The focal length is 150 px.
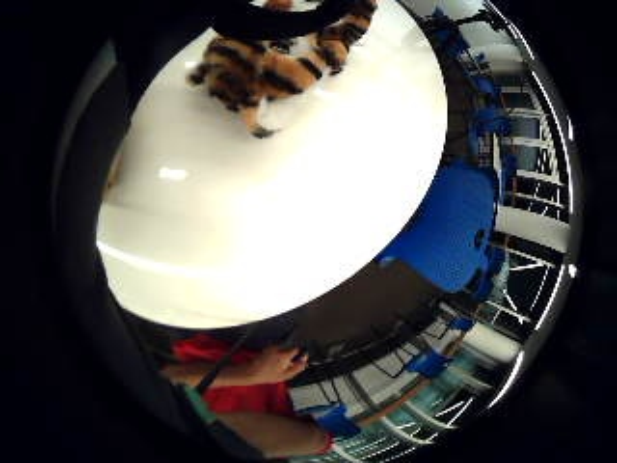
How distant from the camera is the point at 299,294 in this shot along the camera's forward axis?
0.512ft

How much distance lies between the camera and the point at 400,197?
0.597ft

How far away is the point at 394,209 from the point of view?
183 mm
